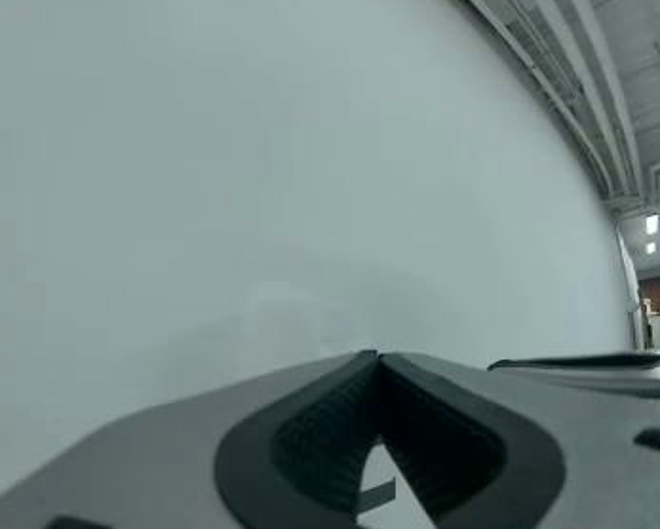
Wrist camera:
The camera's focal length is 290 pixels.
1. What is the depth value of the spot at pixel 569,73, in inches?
44.2 inches, roughly.
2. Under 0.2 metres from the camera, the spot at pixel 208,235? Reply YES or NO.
NO
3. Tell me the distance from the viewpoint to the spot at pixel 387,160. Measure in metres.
Somewhere near 0.423 metres.
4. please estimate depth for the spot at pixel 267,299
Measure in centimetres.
Around 29.1 centimetres.
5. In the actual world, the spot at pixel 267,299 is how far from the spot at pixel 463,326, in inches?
I get 13.6 inches.
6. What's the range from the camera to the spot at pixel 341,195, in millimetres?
Looks like 362 millimetres.
